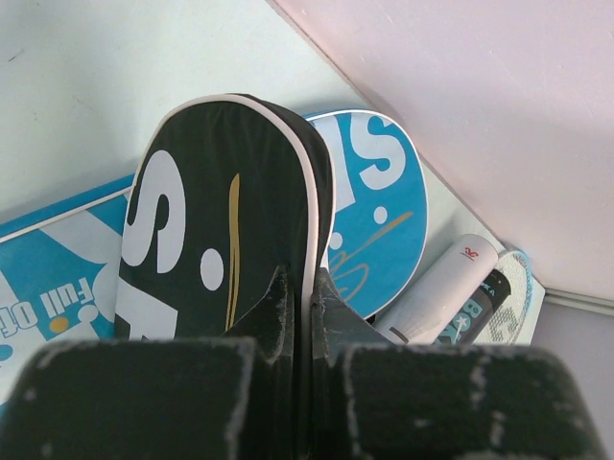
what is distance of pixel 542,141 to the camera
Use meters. 0.394 m
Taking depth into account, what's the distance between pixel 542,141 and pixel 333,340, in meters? 0.415 m
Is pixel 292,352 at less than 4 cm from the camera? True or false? false
